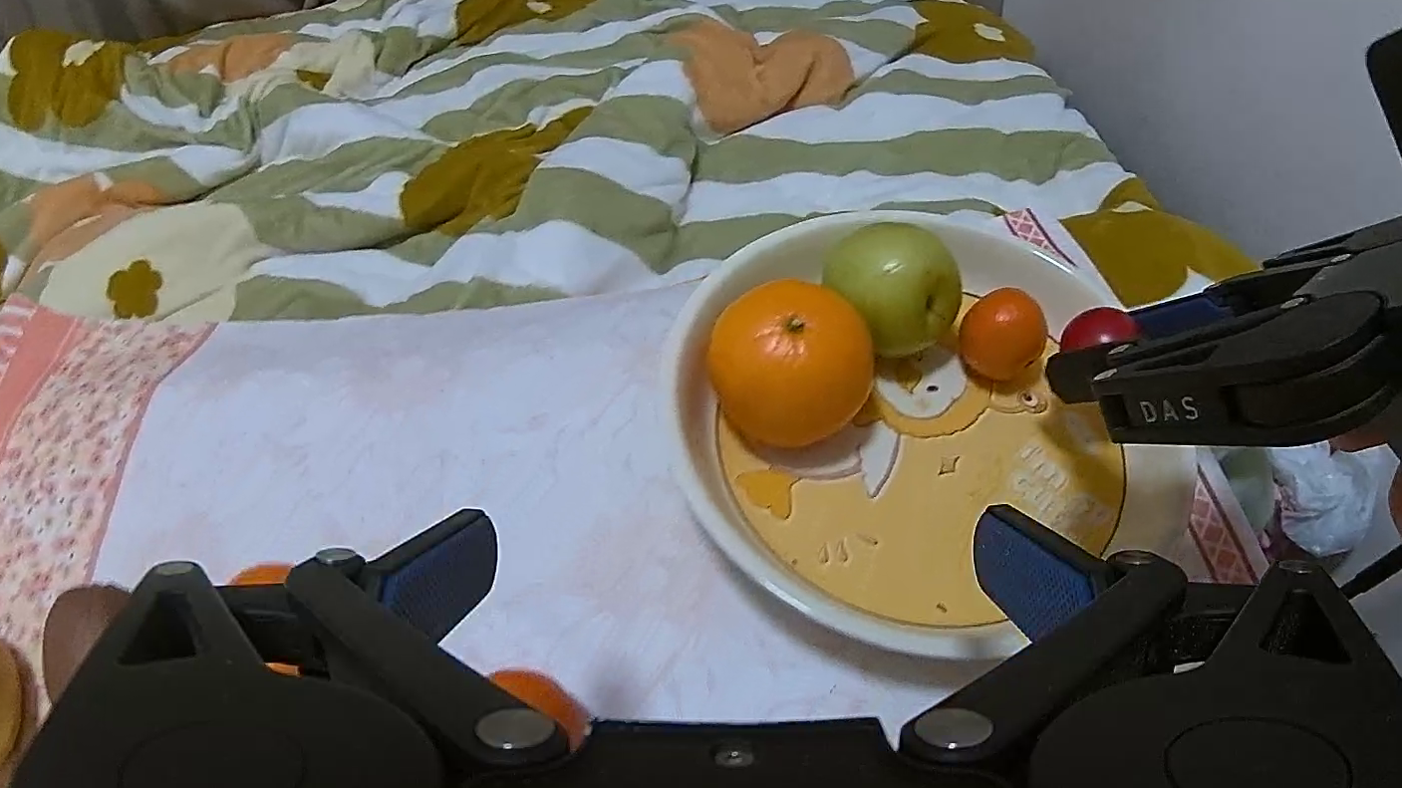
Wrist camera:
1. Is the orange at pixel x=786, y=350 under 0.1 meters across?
yep
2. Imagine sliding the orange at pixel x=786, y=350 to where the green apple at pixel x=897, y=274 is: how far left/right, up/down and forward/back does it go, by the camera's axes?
right 0.043 meters, then up 0.028 meters, then forward 0.025 meters
